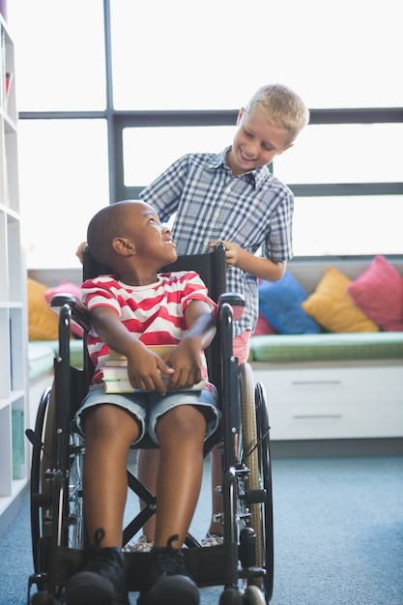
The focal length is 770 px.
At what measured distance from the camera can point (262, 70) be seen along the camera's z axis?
4.56 metres

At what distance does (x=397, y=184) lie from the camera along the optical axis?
464cm

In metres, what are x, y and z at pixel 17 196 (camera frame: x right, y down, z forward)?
(-0.68, -0.39, 2.84)

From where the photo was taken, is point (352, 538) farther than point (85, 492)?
Yes

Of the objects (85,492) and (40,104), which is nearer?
(85,492)

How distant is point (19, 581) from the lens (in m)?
2.00

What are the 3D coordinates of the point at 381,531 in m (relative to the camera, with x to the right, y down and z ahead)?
(0.57, 0.73, 2.44)

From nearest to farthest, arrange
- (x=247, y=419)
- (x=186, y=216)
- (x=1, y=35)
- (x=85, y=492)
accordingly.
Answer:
1. (x=85, y=492)
2. (x=247, y=419)
3. (x=186, y=216)
4. (x=1, y=35)

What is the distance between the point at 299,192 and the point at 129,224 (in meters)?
3.02

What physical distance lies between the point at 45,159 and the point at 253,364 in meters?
1.86

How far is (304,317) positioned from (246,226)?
213 centimetres

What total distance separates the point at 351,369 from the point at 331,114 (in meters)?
1.72

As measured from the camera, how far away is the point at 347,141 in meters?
4.66

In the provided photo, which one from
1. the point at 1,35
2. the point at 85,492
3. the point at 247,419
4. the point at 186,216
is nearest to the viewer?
the point at 85,492

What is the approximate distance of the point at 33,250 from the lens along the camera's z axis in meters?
4.55

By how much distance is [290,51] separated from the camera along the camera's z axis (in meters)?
4.55

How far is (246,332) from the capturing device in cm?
215

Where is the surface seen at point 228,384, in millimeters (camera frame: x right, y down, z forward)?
(51, 152, 1434)

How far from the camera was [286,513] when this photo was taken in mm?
2691

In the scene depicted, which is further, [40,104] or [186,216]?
[40,104]

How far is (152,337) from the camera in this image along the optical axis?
1604 mm

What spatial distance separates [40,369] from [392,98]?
2.78 meters

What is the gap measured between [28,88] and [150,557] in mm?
3773
